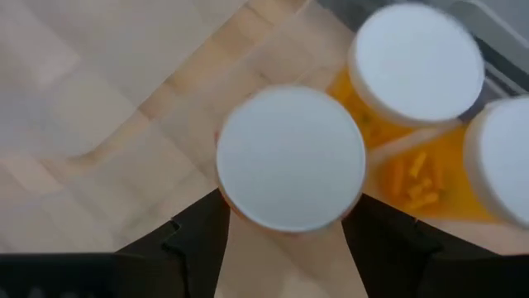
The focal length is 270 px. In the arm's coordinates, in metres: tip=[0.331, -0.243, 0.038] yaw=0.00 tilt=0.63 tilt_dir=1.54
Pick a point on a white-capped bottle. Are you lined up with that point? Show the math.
White-capped bottle: pixel (291, 157)
Spot straight below the gripper: (288, 196)
Gap right in the image ≈ -0.004 m
Gap up in the image ≈ 0.006 m
Image right, in the arm's axes = (cos(yaw), sin(yaw)) = (cos(0.00), sin(0.00)) = (1.000, 0.000)
Image up, in the arm's axes = (-sin(yaw), cos(yaw)) = (0.000, 1.000)
Move = gap right × image right + gap up × image up = -0.004 × (1.000, 0.000) + 0.006 × (0.000, 1.000) = (-0.004, 0.006) m
Goal = tip + move = (0.331, -0.243) + (-0.004, 0.006) = (0.327, -0.237) m
Length of the move = √((-0.004)² + 0.006²) = 0.007 m
Lined up (within 0.02 m)? 0.007 < 0.02, so yes
